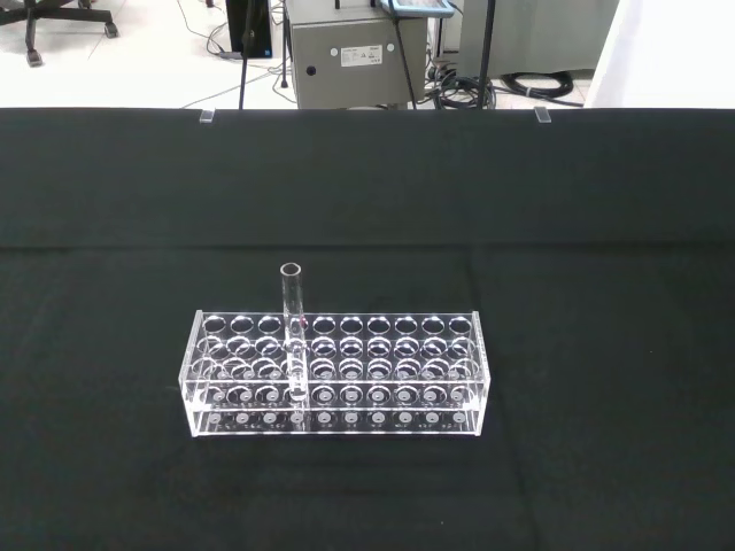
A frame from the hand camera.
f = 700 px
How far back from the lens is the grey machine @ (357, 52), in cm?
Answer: about 206.5 cm
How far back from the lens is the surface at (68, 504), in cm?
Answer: about 55.4 cm
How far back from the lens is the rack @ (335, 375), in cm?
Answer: about 59.8 cm
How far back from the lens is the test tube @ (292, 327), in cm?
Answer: about 57.3 cm
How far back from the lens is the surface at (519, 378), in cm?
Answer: about 66.3 cm
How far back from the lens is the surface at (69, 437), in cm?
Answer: about 60.1 cm
